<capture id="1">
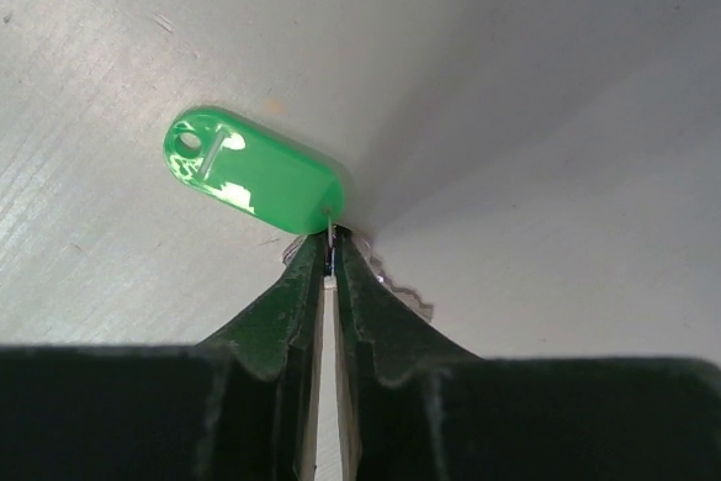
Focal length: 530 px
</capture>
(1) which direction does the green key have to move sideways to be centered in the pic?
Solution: right
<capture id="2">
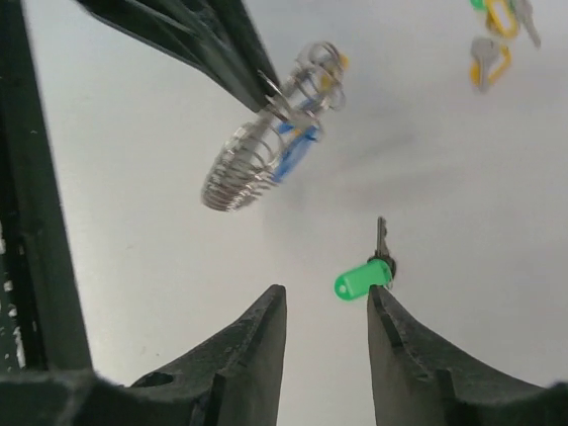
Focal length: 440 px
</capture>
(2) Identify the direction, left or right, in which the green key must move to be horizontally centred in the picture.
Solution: left
